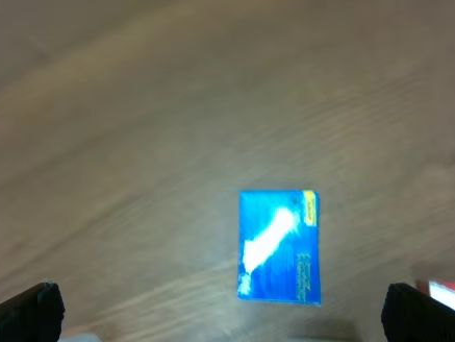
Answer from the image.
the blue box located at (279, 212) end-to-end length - 11.4 cm.
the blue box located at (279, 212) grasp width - 8.0 cm.
